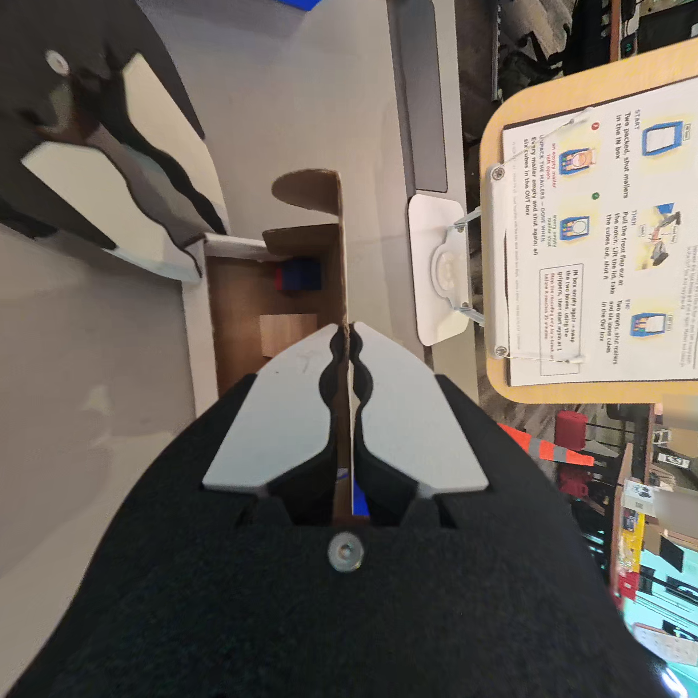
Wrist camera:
[request] Checking: how far is the wooden cube seen at (287, 332) from my camera right now, in m? Digits only.
[reply] 0.254
[request] Looking at this photo, what's the depth of the orange cone seen at (544, 449), in m? Digits only.
[reply] 1.647
[request] what depth is the point at (29, 445) at
[m] Digits only.
[reply] 0.181
[request] Relative to the camera, is the printed sheet seen at (604, 245) farther off than the red cube seen at (279, 279)?
[reply] yes
[request] Distance to the point at (693, 556) exceeds distance to the point at (457, 366) by how much, in m? Digits only.
[reply] 3.889
[request] I'd like the distance from the camera to the blue cube seen at (304, 273). [m] Digits only.
[reply] 0.218
